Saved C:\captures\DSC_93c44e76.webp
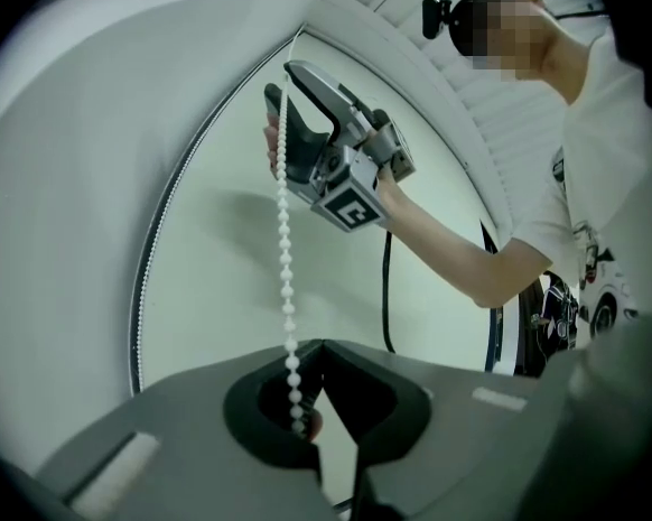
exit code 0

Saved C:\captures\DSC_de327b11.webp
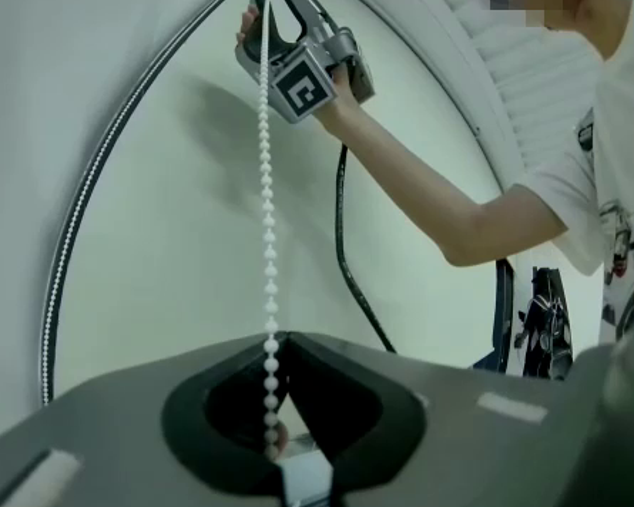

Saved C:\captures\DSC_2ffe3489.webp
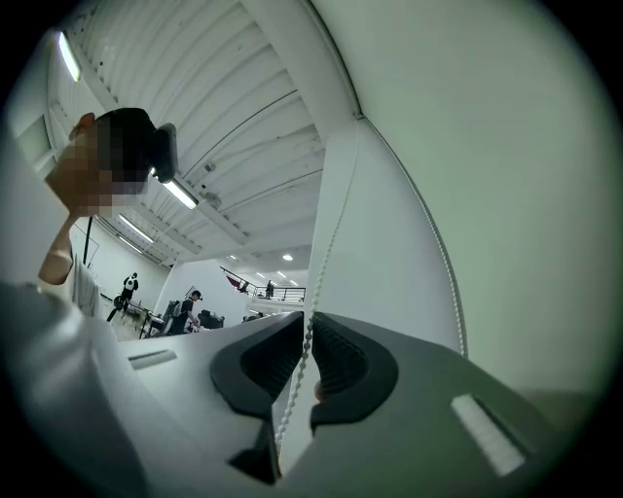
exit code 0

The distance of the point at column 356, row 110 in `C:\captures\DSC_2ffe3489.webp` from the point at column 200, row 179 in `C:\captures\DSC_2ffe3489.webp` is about 185 cm.
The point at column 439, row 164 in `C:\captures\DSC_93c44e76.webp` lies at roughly 75 cm from the camera.
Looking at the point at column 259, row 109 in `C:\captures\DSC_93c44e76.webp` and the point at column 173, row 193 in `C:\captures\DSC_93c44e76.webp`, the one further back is the point at column 259, row 109 in `C:\captures\DSC_93c44e76.webp`.
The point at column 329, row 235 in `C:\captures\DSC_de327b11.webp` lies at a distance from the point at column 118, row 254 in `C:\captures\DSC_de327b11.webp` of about 26 cm.
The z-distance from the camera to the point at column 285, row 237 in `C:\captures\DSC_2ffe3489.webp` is 202 cm.
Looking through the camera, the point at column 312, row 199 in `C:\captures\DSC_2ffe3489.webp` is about 161 cm away.
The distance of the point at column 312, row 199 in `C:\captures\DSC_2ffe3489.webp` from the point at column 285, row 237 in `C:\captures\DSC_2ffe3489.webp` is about 69 cm.
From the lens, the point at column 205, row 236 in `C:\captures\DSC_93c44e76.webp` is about 19 cm away.
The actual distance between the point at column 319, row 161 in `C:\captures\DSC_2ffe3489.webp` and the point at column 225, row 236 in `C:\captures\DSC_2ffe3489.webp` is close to 217 cm.
